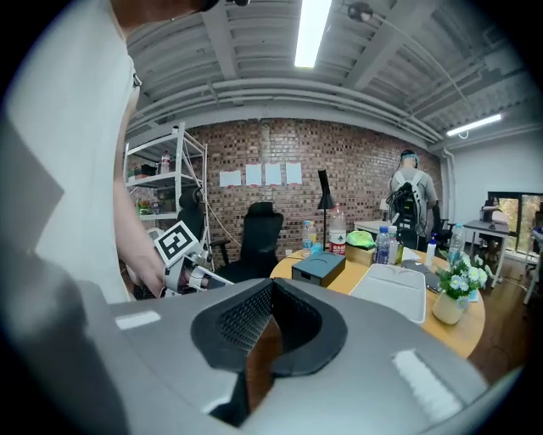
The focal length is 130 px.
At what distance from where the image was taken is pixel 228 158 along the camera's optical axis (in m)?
1.646

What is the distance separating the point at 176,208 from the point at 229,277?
819mm

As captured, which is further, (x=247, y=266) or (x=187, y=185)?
(x=187, y=185)

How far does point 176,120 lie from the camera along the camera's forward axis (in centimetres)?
152.7

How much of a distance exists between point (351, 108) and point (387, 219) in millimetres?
1867

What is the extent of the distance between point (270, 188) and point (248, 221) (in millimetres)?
553

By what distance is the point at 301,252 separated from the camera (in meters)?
0.817

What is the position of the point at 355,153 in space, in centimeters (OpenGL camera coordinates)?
(128.6, 98.1, -170.7)

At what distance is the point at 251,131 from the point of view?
162.1 centimetres

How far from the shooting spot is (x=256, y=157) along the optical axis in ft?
5.455

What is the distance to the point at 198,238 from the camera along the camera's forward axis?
0.791 m

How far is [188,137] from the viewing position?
115.9 centimetres

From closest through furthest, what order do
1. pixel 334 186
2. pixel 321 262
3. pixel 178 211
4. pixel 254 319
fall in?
pixel 254 319 < pixel 321 262 < pixel 178 211 < pixel 334 186

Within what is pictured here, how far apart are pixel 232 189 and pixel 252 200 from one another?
1.023ft

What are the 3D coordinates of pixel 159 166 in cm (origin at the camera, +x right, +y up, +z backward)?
(-179.7, 77.2, -152.8)

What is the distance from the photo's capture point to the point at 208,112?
5.073 ft

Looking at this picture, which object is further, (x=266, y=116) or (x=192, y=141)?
(x=266, y=116)

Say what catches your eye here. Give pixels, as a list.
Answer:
- box (393, 290)
